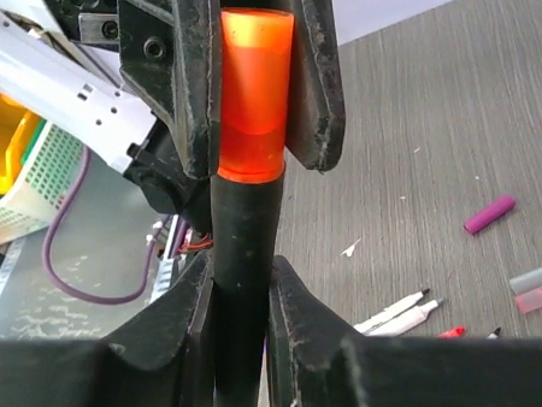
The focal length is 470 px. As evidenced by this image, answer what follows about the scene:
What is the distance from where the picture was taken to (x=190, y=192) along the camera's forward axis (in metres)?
0.469

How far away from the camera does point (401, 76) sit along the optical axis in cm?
53.9

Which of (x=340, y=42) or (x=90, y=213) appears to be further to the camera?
(x=90, y=213)

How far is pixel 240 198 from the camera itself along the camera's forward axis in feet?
0.314

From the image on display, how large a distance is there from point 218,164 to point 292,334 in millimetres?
33

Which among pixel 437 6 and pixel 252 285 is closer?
pixel 252 285

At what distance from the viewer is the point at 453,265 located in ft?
1.258

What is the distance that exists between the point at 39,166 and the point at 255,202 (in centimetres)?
69.5

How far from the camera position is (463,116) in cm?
46.3

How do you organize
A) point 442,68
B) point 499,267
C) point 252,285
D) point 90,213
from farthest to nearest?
point 90,213 > point 442,68 > point 499,267 > point 252,285

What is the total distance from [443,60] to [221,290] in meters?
0.487

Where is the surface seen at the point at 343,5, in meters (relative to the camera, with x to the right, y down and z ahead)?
(0.098, -0.267, 0.643)

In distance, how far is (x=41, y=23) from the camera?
0.289 metres

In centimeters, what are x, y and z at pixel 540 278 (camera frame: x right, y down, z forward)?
(18.8, 5.3, 33.7)

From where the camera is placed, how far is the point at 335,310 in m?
0.414

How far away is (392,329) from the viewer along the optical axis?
14.63 inches

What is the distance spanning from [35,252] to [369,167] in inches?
21.49

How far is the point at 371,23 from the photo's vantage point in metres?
0.639

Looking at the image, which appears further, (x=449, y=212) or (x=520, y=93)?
(x=520, y=93)

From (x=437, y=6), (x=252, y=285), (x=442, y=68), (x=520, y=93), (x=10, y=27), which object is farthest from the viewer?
(x=437, y=6)

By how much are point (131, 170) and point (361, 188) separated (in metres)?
0.225

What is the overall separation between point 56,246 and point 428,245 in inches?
21.86

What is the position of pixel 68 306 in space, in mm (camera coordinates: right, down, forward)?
(-267, 136, 608)
